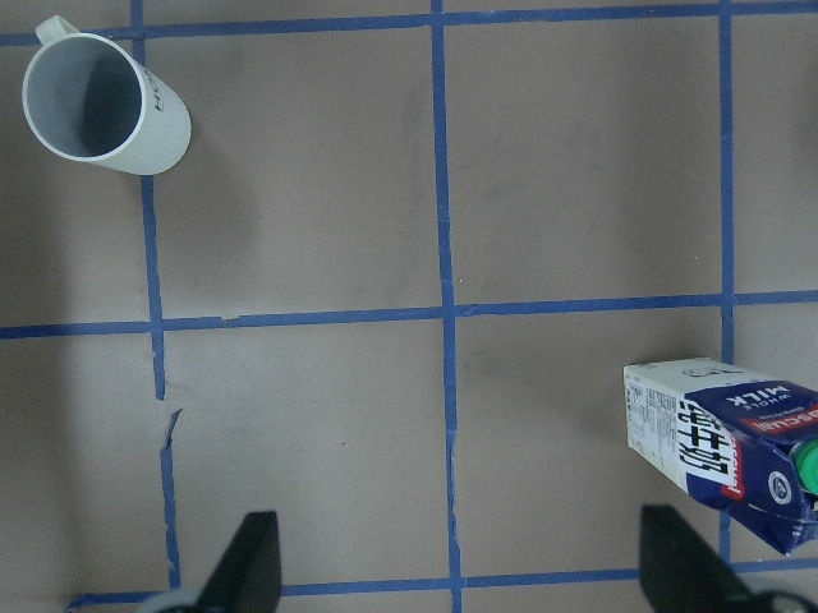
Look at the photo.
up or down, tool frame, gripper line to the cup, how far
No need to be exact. up 179 mm
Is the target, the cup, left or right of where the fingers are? left
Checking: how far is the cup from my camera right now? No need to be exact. roughly 457 mm
